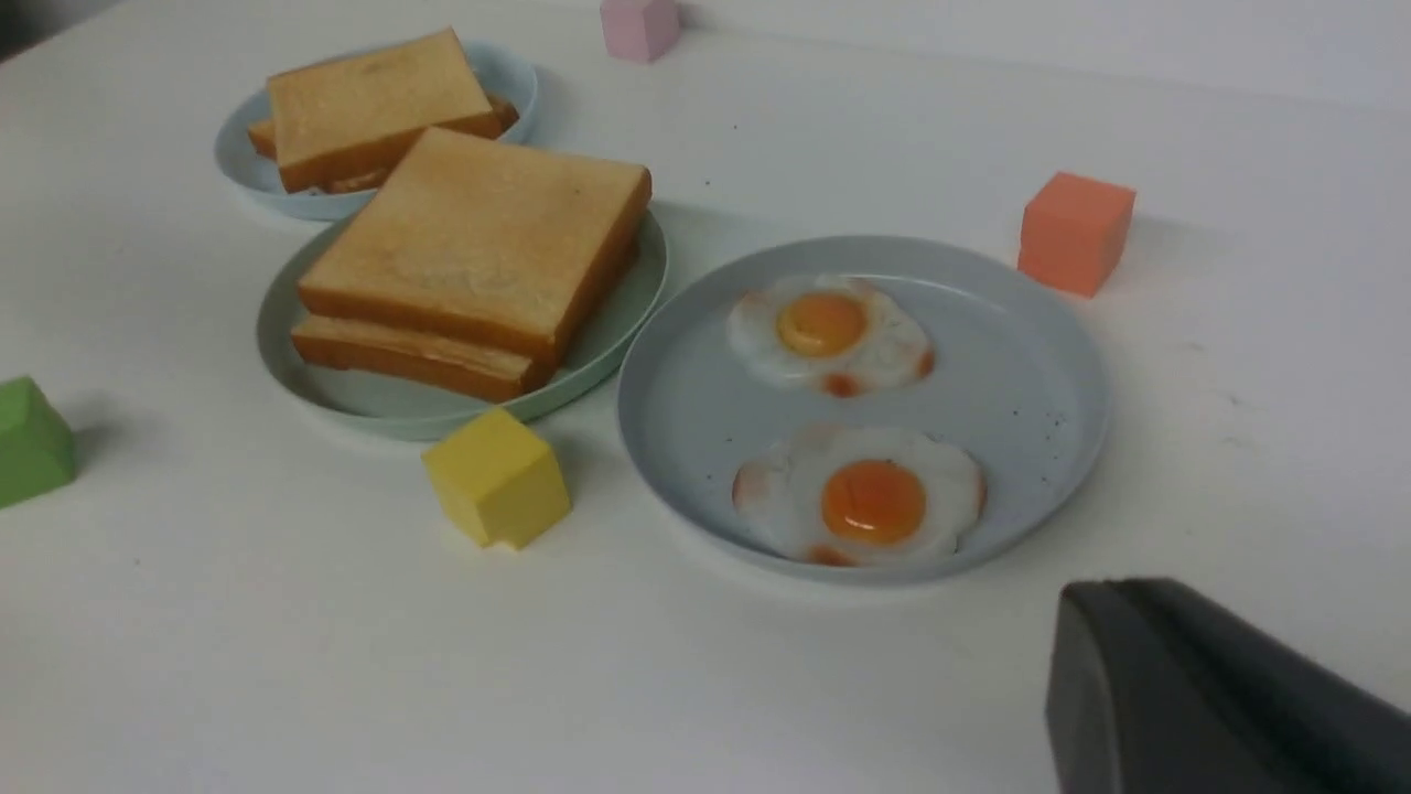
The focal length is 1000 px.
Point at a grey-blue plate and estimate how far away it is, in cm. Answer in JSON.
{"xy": [1011, 398], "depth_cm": 39.4}
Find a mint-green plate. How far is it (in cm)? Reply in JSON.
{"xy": [389, 406], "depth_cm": 43.0}
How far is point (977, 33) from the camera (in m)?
0.590
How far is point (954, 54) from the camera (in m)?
0.604
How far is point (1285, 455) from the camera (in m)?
0.363
